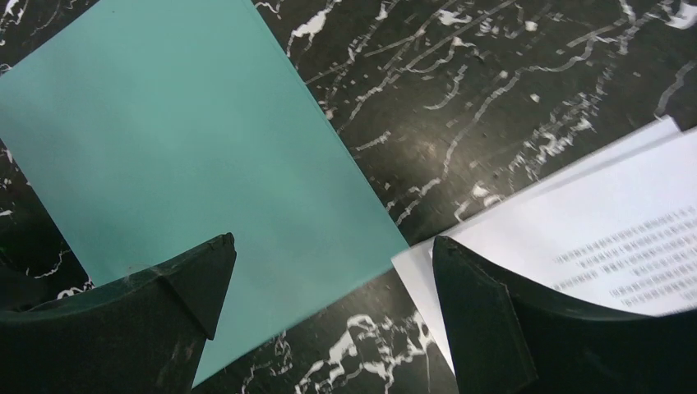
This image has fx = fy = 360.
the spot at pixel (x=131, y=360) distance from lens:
0.077 m
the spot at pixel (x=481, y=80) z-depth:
0.249 m
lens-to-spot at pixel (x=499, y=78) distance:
0.247 m
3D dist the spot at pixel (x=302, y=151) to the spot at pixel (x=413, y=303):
0.143 m
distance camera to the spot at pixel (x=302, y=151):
0.274 m
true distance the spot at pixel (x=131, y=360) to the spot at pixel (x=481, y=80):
0.252 m
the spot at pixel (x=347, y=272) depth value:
0.275 m
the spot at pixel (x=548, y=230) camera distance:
0.248 m
